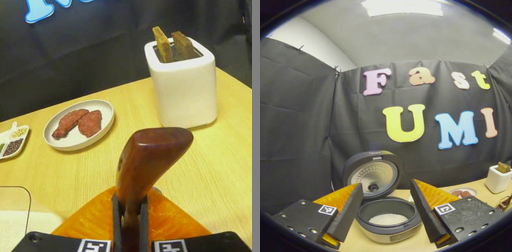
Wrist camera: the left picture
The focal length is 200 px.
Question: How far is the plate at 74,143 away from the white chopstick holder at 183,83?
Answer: Around 281 millimetres.

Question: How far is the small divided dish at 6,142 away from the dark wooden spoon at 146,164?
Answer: Around 592 millimetres.

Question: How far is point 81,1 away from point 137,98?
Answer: Around 441 millimetres.

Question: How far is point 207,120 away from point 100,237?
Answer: Around 342 millimetres.

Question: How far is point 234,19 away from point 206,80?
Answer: Around 603 millimetres.

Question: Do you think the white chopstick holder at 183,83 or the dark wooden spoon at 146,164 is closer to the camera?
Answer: The dark wooden spoon.

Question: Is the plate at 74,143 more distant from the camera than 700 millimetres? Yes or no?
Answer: No.

